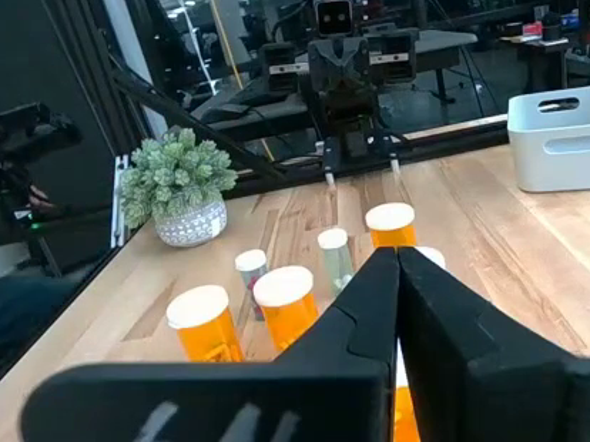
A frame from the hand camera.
In the wrist cam view, is the white cap at pixel (197,307) up or down from where the gripper points, and by how much? Roughly is fine.

down: 6 inches

Relative to my gripper, is the white cap at pixel (197,307) on the left or the right?

left

What is the forward (approach-axis) distance from the jaw tips to the white cap at pixel (197,307)? Roughly is fine.

8 inches

